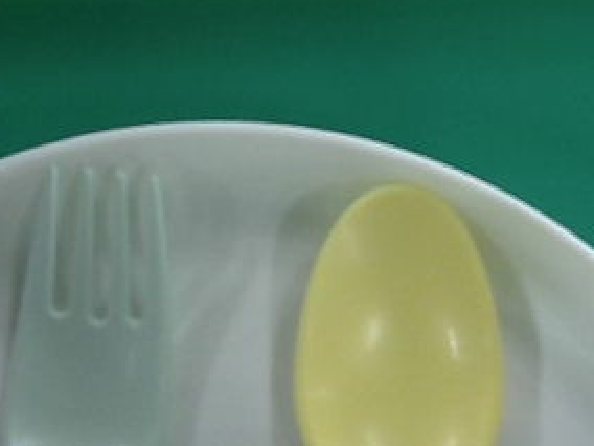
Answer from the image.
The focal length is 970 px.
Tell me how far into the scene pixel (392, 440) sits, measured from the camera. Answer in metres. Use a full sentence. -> The distance between the lens and pixel (392, 440) is 0.154 m.
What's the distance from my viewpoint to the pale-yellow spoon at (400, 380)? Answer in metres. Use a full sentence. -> The distance between the lens and the pale-yellow spoon at (400, 380) is 0.155 m.
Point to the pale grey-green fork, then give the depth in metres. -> (84, 400), 0.163 m
